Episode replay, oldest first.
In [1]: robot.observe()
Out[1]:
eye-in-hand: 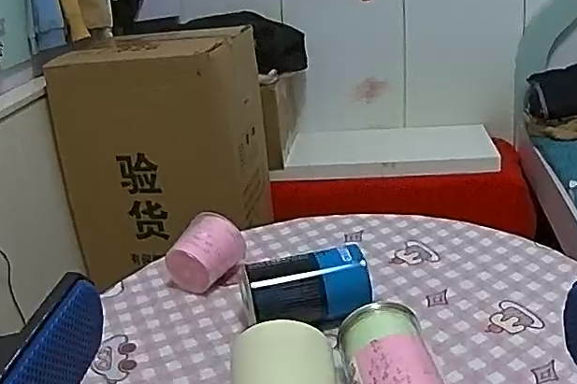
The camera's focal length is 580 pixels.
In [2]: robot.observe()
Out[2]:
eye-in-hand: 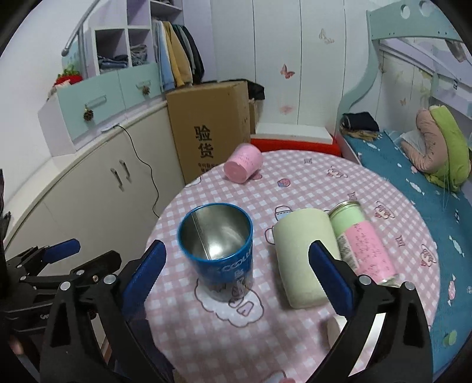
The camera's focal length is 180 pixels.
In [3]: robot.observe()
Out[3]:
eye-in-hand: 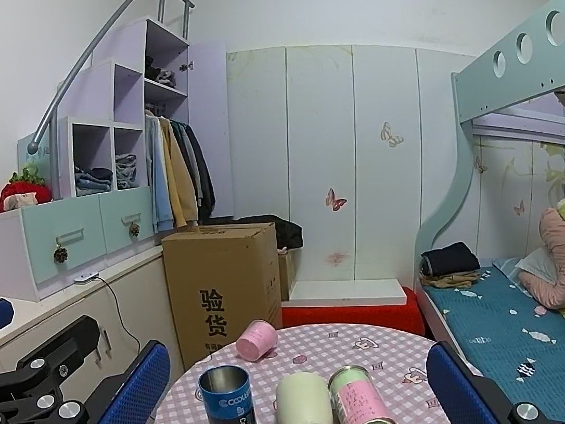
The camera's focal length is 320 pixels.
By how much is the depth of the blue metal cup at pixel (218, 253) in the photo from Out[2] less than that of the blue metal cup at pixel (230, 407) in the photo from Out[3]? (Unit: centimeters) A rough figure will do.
21 cm

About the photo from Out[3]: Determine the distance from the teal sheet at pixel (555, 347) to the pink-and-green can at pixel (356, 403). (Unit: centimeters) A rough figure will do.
108 cm

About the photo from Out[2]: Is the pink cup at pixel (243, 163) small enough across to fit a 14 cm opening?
Yes

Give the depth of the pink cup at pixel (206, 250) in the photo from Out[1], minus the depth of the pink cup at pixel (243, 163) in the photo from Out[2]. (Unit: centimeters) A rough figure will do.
21 cm

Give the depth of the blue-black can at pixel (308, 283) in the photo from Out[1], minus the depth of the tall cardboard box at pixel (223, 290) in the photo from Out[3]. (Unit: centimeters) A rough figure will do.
-82 cm

